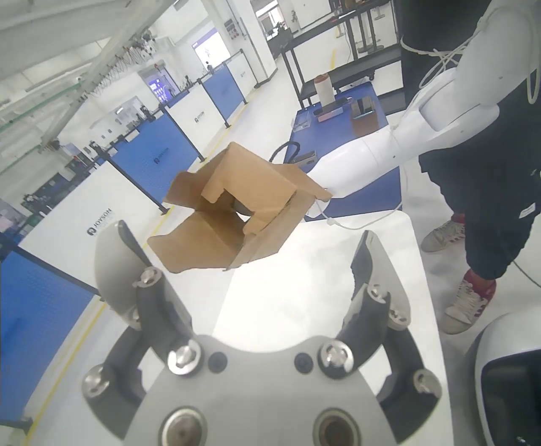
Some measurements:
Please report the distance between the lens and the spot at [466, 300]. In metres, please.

0.80 metres

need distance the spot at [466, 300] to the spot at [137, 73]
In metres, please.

6.95 metres

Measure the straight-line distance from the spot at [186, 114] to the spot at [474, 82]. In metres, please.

4.48 metres

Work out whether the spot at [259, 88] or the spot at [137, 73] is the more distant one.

The spot at [259, 88]

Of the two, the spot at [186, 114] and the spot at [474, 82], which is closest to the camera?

The spot at [474, 82]

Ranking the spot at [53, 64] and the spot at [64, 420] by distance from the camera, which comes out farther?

The spot at [53, 64]

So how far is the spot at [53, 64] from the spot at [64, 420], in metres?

6.48 metres

